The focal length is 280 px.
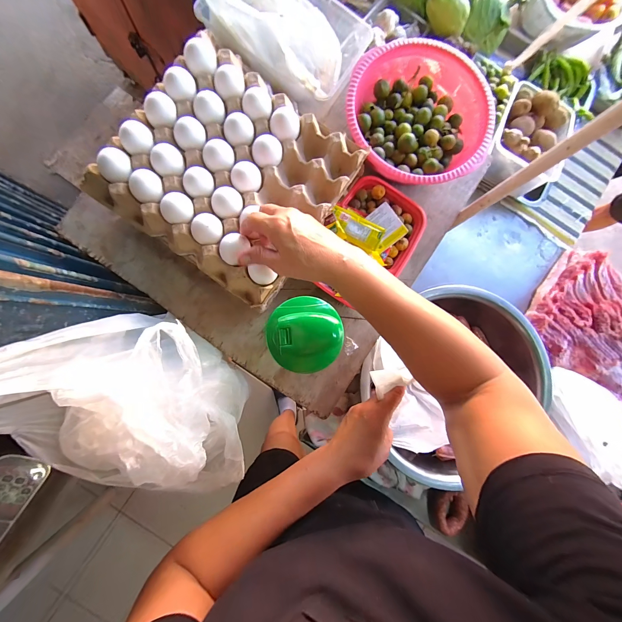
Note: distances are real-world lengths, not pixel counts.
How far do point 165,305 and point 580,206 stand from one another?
1.000m

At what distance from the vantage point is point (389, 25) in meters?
0.599

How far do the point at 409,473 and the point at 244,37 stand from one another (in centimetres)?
79.7

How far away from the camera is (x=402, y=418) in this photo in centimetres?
44.7

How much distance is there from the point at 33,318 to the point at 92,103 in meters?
1.644

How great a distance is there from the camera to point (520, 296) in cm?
68.7

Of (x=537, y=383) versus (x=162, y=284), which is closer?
(x=162, y=284)

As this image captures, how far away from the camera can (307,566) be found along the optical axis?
0.236 m

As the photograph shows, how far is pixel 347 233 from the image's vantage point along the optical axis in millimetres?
446

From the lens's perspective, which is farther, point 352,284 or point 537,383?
point 537,383

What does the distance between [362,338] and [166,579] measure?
396mm

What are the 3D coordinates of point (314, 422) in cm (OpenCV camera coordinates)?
(0.7, 24.2, 60.3)

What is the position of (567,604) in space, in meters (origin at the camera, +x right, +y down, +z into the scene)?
(0.138, 0.157, 0.148)

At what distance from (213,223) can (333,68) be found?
1.177ft

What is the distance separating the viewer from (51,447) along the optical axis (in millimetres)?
287

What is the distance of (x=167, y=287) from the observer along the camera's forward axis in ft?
1.563

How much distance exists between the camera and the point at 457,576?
0.627 ft

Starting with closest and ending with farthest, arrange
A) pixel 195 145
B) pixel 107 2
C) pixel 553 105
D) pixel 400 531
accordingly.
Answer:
pixel 400 531
pixel 195 145
pixel 553 105
pixel 107 2

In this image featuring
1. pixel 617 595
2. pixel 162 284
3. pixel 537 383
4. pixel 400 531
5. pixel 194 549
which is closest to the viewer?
pixel 617 595

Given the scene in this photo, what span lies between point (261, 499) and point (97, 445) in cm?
19.1

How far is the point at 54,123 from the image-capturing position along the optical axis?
1.297m

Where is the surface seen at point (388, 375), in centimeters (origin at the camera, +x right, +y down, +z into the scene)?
(11.1, 9.3, 39.7)

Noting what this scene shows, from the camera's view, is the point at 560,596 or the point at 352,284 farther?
the point at 352,284
